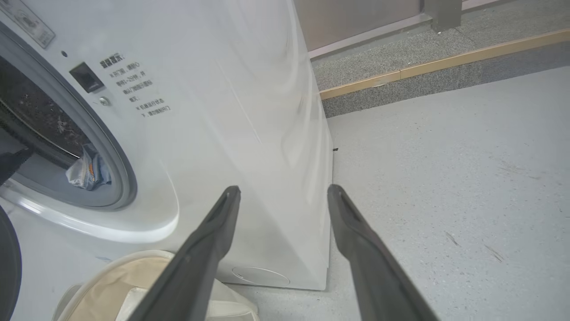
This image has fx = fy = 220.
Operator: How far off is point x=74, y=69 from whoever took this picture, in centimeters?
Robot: Maybe 17.2 centimeters.
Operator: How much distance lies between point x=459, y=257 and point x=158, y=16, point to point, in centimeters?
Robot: That's roughly 55.9 centimeters.
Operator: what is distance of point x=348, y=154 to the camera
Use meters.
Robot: 0.686 meters, roughly.
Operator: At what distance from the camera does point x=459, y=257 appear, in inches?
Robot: 15.7 inches, roughly.
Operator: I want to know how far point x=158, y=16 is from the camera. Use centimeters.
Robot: Point x=158, y=16 sits about 13.7 centimeters away.
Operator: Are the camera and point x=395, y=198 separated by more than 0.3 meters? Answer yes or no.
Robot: yes
